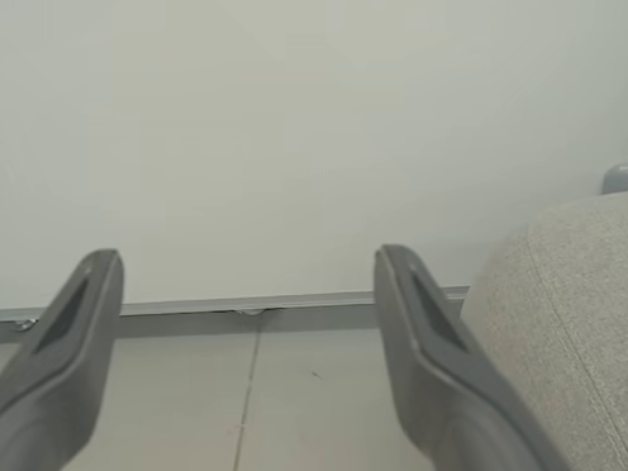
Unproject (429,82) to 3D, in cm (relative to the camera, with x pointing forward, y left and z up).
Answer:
(69.9, -12.7, 17.0)

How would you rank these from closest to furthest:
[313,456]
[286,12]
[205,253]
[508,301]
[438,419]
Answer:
[438,419], [508,301], [286,12], [313,456], [205,253]

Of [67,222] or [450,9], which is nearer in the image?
[450,9]

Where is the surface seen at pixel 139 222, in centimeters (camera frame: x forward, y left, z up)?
(78.5, 22.7, 1.7)

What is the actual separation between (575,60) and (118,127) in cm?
51.6

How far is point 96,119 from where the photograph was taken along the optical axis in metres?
0.708

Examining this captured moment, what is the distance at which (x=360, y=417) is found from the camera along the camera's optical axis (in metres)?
0.769

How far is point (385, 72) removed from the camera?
69.1cm

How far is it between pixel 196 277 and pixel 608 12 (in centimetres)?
57.2

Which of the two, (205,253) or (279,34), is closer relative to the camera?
(279,34)

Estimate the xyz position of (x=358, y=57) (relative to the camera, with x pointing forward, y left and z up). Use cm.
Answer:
(68.2, -4.8, 19.6)

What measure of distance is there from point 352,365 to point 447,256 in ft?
0.627

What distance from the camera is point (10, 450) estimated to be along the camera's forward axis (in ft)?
0.223

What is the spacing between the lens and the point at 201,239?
31.56 inches

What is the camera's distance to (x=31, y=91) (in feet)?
2.258

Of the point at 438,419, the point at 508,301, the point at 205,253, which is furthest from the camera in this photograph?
the point at 205,253

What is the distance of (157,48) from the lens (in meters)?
0.667

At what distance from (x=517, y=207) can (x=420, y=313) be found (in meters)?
0.731

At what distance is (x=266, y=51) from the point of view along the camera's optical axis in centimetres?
67.3

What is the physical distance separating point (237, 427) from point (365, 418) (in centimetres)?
15.6

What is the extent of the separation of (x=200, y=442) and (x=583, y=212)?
0.506 metres

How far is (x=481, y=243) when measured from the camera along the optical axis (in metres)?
0.811

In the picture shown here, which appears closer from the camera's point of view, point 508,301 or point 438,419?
point 438,419
